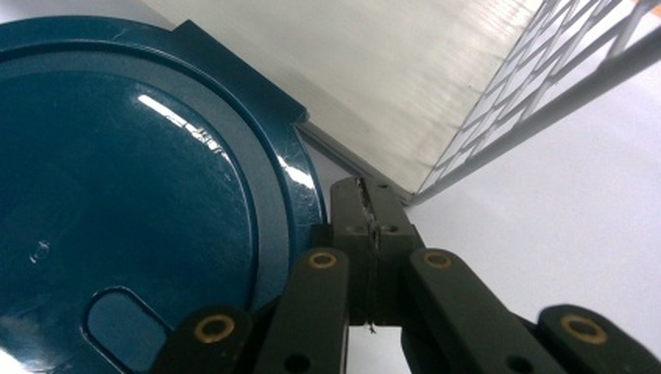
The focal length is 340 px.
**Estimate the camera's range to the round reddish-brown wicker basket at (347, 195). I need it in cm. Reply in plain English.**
This photo doesn't show any round reddish-brown wicker basket.

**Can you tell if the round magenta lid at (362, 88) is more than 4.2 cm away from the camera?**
I can't spot any round magenta lid.

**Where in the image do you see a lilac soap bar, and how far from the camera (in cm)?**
No lilac soap bar in view, so I can't say.

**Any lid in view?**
yes

